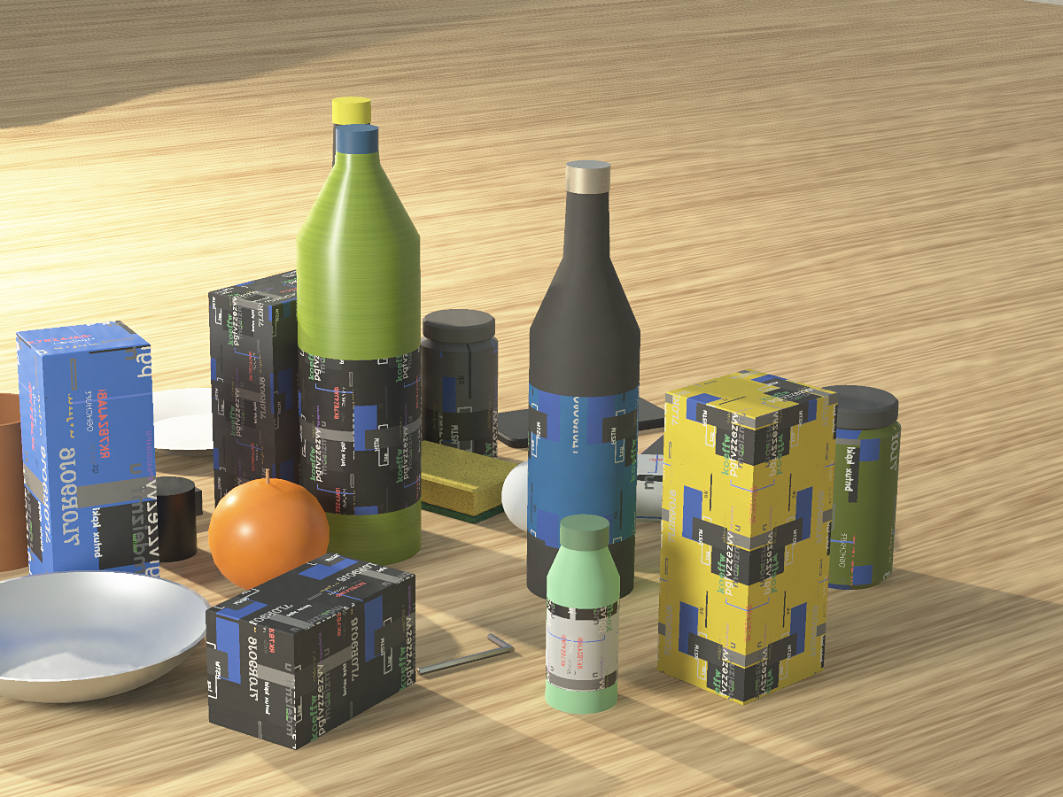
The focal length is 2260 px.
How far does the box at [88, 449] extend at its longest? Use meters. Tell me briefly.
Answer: 0.17 meters or so.
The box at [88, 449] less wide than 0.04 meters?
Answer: no
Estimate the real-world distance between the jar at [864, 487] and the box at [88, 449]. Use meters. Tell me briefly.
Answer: That's roughly 0.53 meters.
